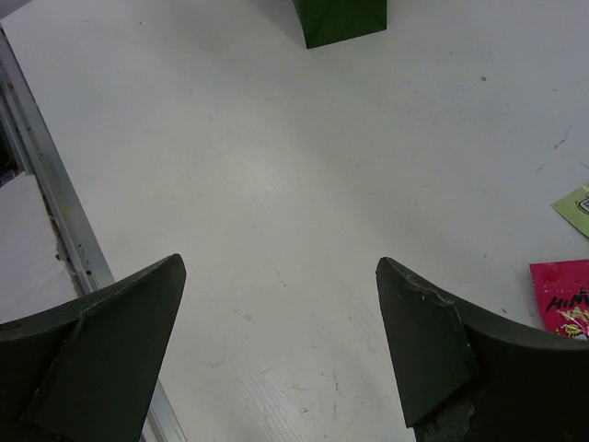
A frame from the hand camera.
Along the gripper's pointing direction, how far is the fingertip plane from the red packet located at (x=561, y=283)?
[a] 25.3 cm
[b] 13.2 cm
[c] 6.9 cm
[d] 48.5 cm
[c]
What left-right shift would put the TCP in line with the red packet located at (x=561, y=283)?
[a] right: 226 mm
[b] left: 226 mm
[a]
